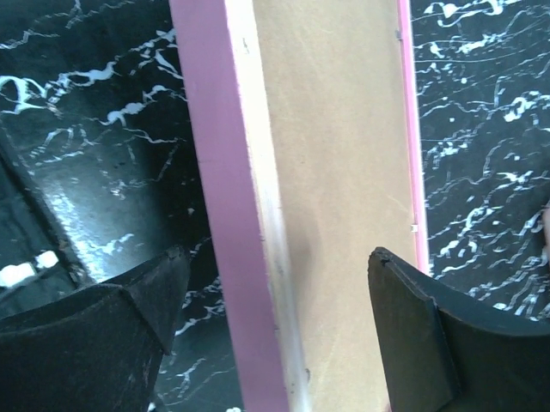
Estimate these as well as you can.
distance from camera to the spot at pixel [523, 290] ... 50.8 cm.
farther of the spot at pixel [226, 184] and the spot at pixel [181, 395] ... The spot at pixel [181, 395].
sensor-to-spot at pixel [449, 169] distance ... 43.5 cm.
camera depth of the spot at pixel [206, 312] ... 35.3 cm.
